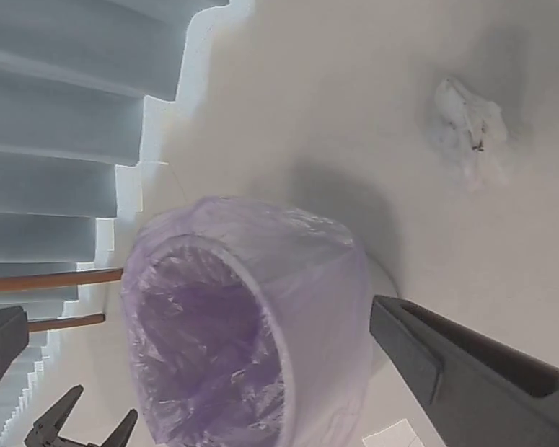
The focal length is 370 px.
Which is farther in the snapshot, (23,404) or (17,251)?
(23,404)

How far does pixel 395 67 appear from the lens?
42.4cm

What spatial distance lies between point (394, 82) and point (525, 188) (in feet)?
0.62

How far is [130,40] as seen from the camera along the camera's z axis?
571mm

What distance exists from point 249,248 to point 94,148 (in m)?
0.55

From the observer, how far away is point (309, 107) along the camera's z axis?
20.13 inches

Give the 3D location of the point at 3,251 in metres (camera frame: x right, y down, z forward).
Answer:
(-0.669, 0.104, 0.778)

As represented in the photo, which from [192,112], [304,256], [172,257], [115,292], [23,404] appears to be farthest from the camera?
[23,404]

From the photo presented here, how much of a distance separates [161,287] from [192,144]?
375 mm

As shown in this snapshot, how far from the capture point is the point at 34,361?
1.43m

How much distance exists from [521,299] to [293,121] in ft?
1.20

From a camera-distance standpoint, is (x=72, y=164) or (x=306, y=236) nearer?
(x=306, y=236)

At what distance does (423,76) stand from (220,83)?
36.6 centimetres

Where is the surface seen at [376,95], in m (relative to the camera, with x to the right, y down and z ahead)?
(0.125, -0.153, 0.446)

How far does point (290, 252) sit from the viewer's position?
30.5 centimetres

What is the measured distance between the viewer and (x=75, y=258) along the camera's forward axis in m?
0.93

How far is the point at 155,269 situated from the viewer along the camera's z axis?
0.37m

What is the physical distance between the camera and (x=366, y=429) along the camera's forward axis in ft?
1.58

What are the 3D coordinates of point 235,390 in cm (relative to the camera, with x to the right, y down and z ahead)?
(-3.7, 16.1, 35.5)

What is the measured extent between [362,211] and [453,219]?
11.4 cm

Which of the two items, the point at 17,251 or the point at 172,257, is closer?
the point at 172,257

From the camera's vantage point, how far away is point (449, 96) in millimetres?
321

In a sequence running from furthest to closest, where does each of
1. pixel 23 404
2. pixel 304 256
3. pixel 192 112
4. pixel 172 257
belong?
pixel 23 404 > pixel 192 112 > pixel 172 257 > pixel 304 256
